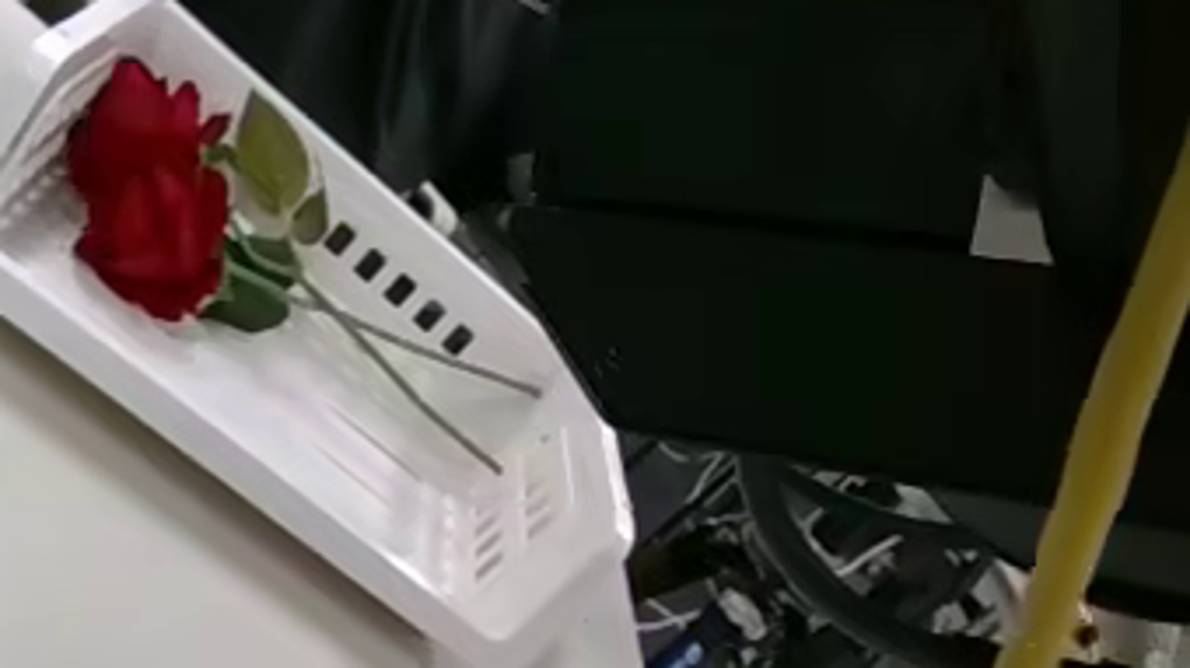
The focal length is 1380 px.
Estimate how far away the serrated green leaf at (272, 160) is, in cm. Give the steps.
Real size ≈ 6.6 cm
Opposite edges: (246, 107), (296, 207)
Size in the image = √((296 - 246)² + (207 - 107)²) = 112 px
Distance from the camera = focal length · real size / size in the image = 1380 · 6.6 / 112 = 81.3 cm
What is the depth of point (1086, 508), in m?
0.08
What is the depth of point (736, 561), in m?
1.13
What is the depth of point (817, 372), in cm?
11.4
